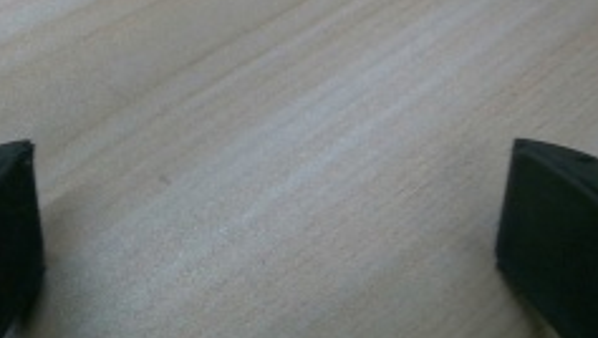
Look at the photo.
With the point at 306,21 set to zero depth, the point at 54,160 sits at -0.02 meters.
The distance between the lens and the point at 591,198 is 0.08 meters.
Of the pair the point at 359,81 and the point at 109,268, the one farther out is the point at 359,81.
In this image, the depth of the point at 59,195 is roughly 0.10 meters.
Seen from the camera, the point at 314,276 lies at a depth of 0.10 meters.
